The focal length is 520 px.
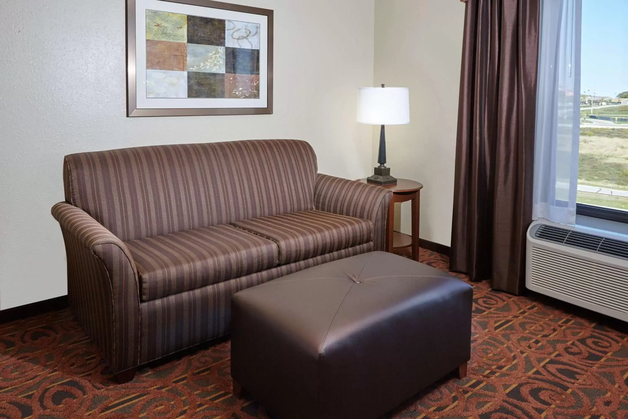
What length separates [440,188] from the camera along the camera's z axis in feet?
12.5

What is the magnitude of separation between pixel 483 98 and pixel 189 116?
5.95 feet

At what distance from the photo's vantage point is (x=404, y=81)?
395 centimetres

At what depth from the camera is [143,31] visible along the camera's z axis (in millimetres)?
2928

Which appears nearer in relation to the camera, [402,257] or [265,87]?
[402,257]

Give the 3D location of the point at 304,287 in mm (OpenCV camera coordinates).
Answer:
(-37, 299, 1992)

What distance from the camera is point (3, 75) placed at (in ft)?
8.32

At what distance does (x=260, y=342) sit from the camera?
182 centimetres

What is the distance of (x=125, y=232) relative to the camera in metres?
2.58

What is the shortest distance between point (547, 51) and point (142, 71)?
227 centimetres

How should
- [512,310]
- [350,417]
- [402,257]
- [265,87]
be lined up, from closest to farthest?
[350,417]
[402,257]
[512,310]
[265,87]

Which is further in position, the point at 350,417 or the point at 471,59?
the point at 471,59

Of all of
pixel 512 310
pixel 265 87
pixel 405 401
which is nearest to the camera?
pixel 405 401

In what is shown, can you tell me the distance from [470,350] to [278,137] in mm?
2079

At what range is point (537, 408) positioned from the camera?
1.96 metres

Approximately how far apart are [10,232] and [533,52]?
295 centimetres

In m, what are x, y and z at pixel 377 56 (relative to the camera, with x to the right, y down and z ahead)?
(0.51, -1.21, 4.12)

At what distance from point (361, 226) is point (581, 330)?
4.10 ft

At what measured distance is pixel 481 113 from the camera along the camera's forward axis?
3.19 meters

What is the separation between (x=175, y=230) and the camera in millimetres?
2762

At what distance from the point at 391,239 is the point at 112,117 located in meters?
1.84

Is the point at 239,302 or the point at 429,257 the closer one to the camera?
the point at 239,302

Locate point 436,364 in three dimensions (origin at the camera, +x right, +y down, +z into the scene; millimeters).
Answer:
(466, 588, 1970)
